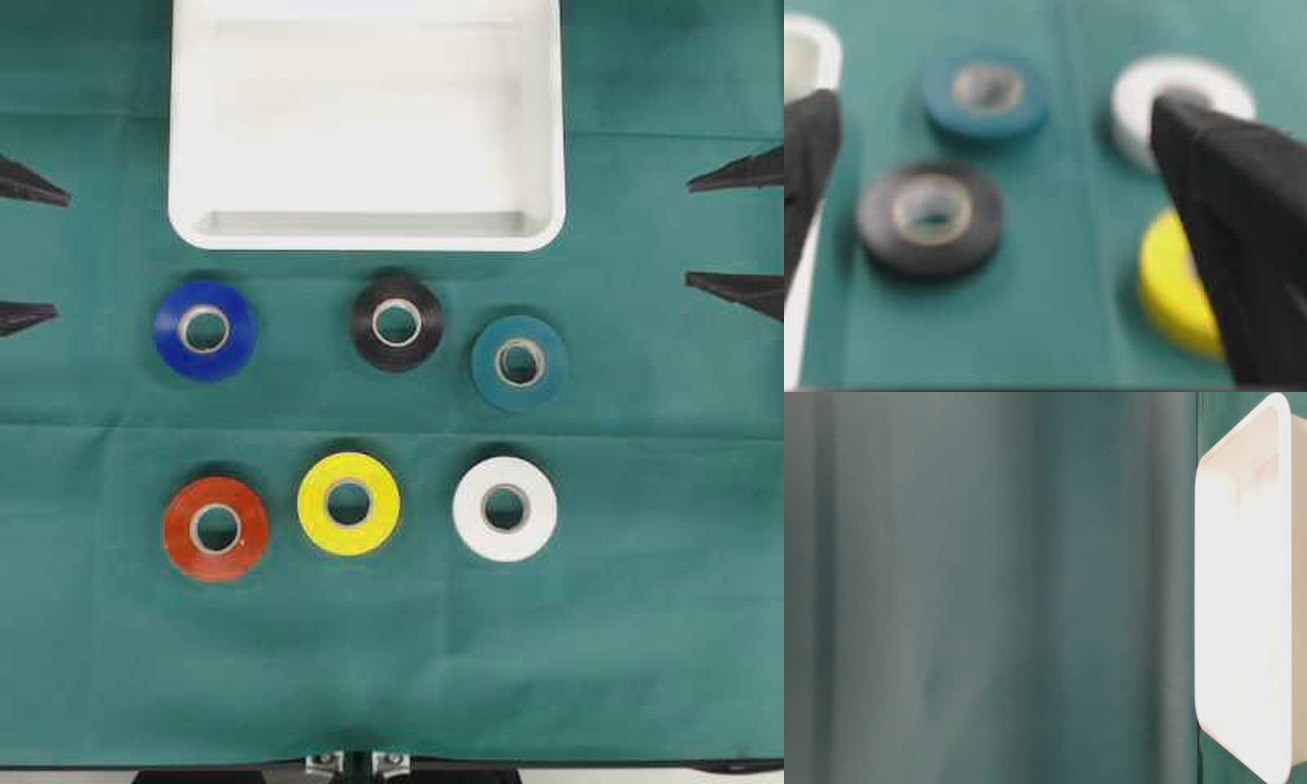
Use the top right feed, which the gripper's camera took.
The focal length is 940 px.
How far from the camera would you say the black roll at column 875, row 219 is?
45.0cm.

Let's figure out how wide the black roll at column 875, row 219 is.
7.0cm.

